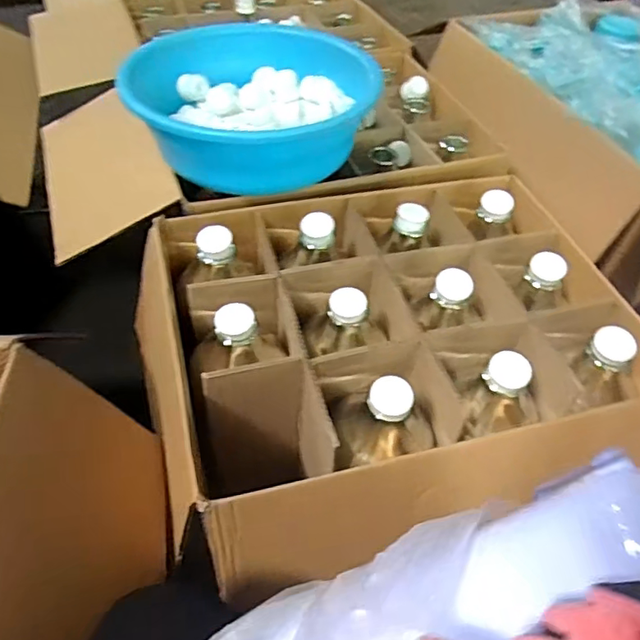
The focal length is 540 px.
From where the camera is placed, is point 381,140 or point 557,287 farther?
point 381,140

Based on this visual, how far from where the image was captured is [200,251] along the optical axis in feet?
2.429

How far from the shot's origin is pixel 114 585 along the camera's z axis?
0.563m

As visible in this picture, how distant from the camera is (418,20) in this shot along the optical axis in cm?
228.6

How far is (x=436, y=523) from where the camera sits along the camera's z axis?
313 millimetres

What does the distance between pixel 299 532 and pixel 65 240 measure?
58.8 cm

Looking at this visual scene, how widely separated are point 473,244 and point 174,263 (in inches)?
17.31

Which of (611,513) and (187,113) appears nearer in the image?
(611,513)

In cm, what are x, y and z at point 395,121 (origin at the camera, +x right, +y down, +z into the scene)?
(14.4, -37.7, 103.4)

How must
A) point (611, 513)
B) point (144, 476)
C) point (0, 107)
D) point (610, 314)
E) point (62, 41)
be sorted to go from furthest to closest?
point (62, 41) → point (0, 107) → point (610, 314) → point (144, 476) → point (611, 513)

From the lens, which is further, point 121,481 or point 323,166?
point 323,166

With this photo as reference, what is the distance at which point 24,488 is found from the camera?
1.640 feet

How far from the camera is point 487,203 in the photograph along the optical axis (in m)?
0.830

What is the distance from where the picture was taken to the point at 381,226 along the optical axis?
2.780 ft

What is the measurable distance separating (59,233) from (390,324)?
54.4 cm

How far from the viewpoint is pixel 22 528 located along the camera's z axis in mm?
488

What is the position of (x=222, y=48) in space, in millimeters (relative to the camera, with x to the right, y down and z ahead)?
(-165, -461, 921)

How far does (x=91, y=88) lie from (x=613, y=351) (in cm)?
128.2

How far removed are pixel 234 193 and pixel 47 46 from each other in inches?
30.50

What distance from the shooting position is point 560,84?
0.976 m

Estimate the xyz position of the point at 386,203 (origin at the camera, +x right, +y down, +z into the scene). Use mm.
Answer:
(103, -182, 847)

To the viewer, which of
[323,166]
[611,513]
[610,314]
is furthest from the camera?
[323,166]

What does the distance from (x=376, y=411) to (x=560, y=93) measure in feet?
2.380
